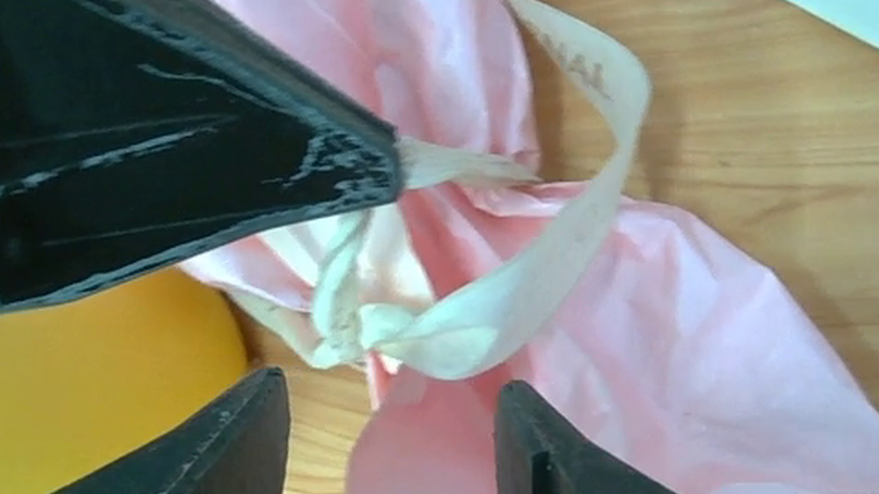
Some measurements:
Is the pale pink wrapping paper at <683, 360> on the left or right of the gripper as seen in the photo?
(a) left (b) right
(b) right
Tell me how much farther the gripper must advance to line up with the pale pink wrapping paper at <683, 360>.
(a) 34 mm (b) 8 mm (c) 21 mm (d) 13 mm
(a) 34 mm
